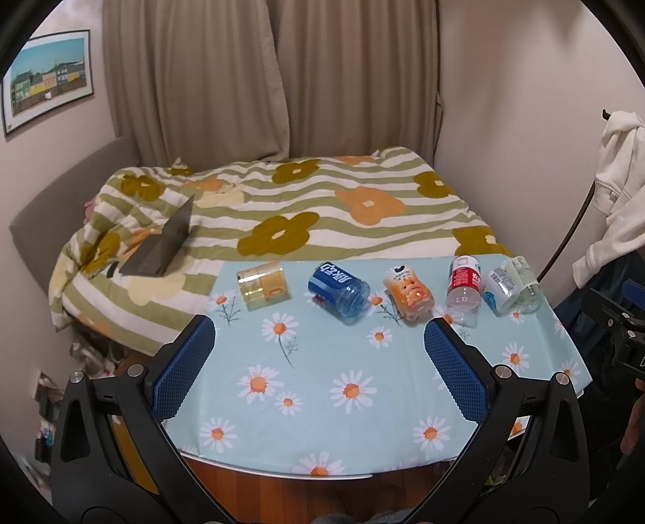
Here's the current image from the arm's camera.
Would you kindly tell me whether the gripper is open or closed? It is open
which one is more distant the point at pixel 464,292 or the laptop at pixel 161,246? The laptop
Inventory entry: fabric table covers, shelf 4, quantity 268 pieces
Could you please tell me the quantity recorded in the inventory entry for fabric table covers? 268 pieces
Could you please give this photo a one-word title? Bedroom
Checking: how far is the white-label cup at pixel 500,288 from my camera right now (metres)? Roughly 0.362 meters
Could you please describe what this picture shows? A gripper faces a daisy-patterned surface holding a row of containers, with a laptop on a flower-patterned bed and drawn curtains behind.
